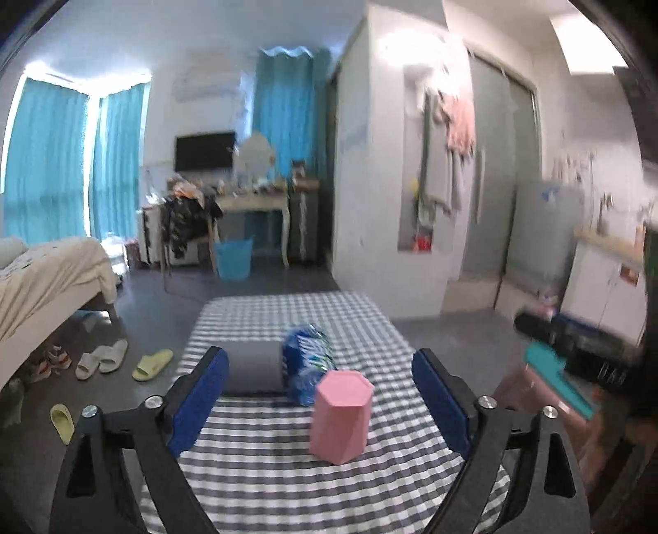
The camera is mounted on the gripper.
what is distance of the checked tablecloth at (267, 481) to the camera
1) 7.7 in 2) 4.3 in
1) 7.7 in
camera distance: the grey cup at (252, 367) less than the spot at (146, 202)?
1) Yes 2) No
1) Yes
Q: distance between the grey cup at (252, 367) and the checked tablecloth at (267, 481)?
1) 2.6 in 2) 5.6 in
2) 5.6 in
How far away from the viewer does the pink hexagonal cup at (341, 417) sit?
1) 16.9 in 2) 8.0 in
2) 8.0 in
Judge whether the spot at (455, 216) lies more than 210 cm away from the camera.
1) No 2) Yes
1) No
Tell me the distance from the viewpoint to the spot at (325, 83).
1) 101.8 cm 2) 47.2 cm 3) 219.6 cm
3) 219.6 cm
